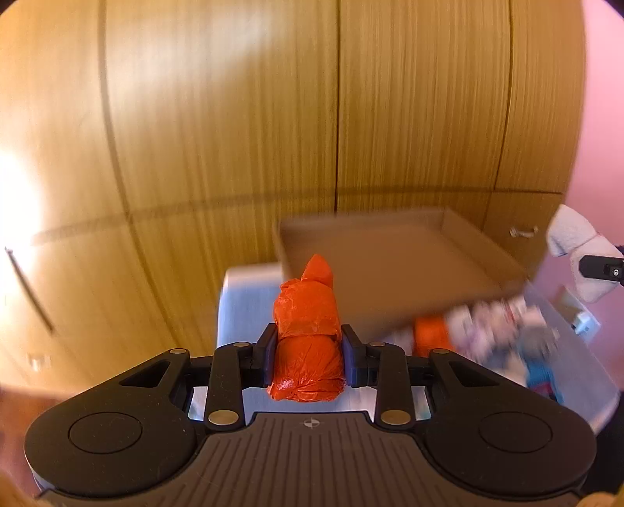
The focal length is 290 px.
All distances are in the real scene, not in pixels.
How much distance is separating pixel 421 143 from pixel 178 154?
39.8 cm

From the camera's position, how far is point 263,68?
363 mm

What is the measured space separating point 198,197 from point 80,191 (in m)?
0.228

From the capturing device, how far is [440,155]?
0.443 m

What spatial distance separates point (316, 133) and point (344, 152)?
5.8 centimetres

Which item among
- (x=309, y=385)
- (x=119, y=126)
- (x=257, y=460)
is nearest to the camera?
(x=257, y=460)

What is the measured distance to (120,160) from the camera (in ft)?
1.248

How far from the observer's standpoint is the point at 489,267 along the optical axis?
1.309 feet

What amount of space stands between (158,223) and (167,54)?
28.8cm

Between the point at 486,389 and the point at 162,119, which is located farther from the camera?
the point at 162,119

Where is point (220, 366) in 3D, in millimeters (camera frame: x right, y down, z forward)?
(-29, 32, 84)

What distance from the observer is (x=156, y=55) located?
304mm

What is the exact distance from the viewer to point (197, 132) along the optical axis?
1.296 feet

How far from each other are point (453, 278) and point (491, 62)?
1.234ft

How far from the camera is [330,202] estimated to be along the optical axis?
1.666ft

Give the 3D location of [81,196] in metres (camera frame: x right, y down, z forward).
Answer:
(-0.407, -0.119, 0.385)

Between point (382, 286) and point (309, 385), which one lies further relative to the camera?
point (382, 286)

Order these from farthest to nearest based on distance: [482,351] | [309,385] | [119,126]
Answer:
[119,126] → [482,351] → [309,385]

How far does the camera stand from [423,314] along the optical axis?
302 millimetres

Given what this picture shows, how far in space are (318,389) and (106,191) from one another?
0.489 m

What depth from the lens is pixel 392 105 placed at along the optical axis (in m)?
0.412

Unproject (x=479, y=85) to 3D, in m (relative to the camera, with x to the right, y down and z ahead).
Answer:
(0.276, -0.294, 0.357)
